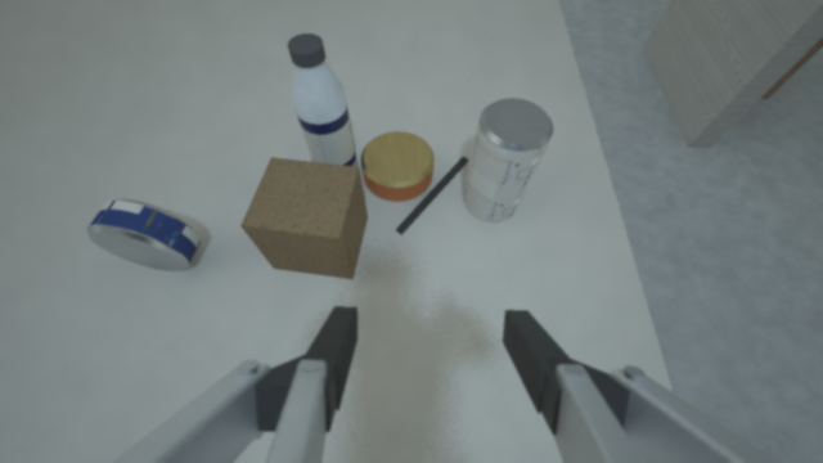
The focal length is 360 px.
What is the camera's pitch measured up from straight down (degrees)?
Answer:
30°.
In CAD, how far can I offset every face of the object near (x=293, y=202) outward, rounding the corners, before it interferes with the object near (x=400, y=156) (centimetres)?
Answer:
2.8 centimeters.
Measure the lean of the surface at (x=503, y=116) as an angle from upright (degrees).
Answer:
90°.
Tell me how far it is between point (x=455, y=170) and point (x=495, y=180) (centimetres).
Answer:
10.2 centimeters.
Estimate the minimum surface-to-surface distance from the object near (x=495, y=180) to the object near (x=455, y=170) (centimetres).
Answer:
2.0 centimeters.
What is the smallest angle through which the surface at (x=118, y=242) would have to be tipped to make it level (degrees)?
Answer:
90°.
